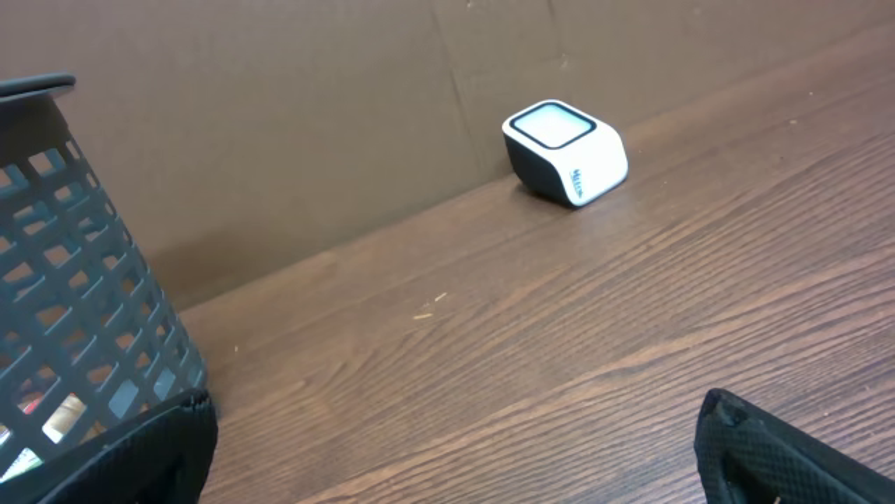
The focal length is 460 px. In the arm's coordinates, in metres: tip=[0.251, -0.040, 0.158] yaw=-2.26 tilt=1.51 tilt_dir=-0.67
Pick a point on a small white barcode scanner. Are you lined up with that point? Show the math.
Small white barcode scanner: at (564, 146)
Spot straight below the gripper: below the image
Gap right in the image ≈ 0.098 m
Gap up in the image ≈ 0.413 m
Image right, in the arm's axes = (cos(yaw), sin(yaw)) = (cos(-2.26), sin(-2.26)) = (-0.636, -0.772)
Image up, in the arm's axes = (-sin(yaw), cos(yaw)) = (0.772, -0.636)
Move = gap right × image right + gap up × image up = 0.098 × (-0.636, -0.772) + 0.413 × (0.772, -0.636) = (0.257, -0.338) m
Target = tip + move = (0.251, -0.040) + (0.257, -0.338) = (0.508, -0.378) m
Distance to move = √(0.257² + (-0.338)²) = 0.425 m
Lined up (within 0.02 m)? 0.425 ≥ 0.02, so no
